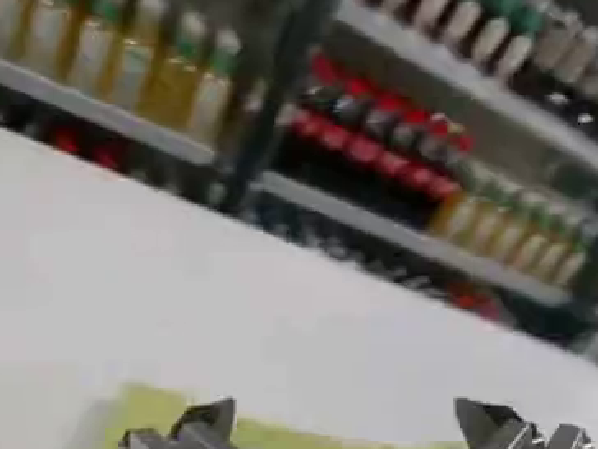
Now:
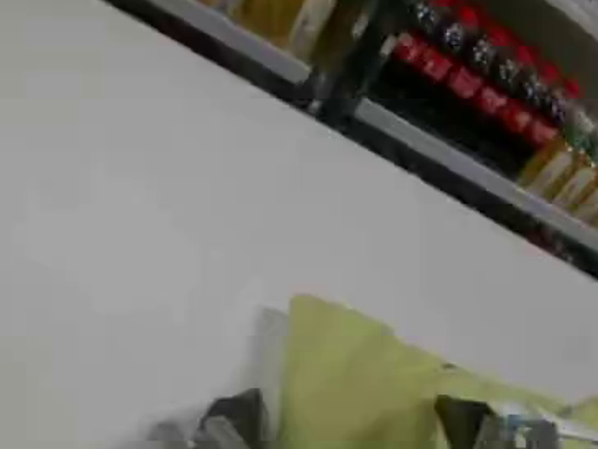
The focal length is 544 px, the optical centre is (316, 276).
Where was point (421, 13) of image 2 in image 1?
[312, 91]
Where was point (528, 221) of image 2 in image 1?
[445, 270]
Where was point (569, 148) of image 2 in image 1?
[470, 199]
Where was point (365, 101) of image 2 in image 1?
[270, 174]
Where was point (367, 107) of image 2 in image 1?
[272, 180]
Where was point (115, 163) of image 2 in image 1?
out of view
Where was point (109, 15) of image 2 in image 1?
out of view
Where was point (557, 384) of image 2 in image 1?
[432, 430]
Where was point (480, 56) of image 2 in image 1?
[373, 123]
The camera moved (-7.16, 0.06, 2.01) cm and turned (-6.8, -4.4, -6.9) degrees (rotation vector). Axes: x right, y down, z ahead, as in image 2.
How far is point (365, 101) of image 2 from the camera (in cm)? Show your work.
In image 1: (270, 174)
Lens distortion: small
Corrected for the turn = (270, 174) rotated by (6.8, 4.4, 6.9) degrees = (328, 103)
Disparity in x = 328 - 365 = -37 px
Pixels from centre = 328 - 316 = 12 px
Depth = (focal length · move right - pixels from centre · move ahead) / disparity = (544 · (-7.16) - 12 · 2.01) / (-37) = (-3895.04 - 24.12) / (-37) = -3919.16 / (-37) = 105.9 cm
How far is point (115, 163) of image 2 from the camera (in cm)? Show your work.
In image 1: out of view, so can't triangulate
Depth by eye ≈ 31.3 cm
